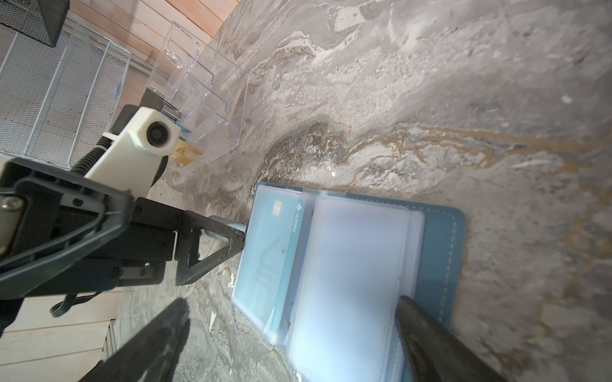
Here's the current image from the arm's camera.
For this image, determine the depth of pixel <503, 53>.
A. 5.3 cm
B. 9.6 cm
B
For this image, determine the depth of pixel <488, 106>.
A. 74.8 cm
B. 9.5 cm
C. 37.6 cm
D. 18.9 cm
B
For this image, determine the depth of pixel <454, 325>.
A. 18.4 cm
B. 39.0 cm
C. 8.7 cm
C
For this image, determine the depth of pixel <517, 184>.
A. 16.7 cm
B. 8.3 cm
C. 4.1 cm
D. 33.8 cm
B
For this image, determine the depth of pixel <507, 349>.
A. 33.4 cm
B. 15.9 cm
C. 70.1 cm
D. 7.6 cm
D
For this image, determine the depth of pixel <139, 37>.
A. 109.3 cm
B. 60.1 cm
B
